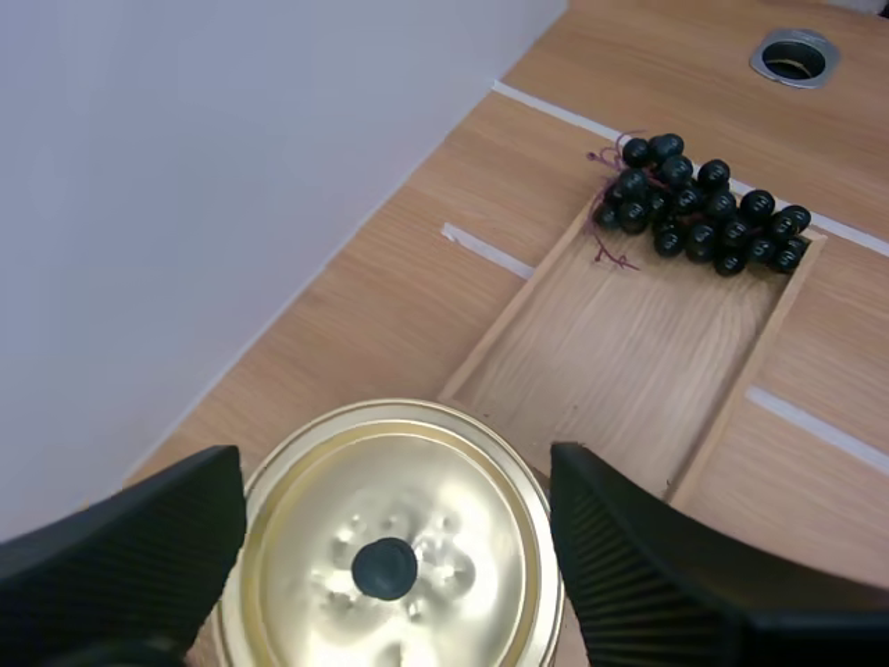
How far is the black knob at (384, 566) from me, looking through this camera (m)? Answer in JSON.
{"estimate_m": 0.216}
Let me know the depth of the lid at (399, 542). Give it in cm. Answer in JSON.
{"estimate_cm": 22.2}
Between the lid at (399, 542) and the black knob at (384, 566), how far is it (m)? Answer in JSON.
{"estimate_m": 0.011}
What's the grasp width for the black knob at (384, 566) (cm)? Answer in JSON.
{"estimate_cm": 2.6}
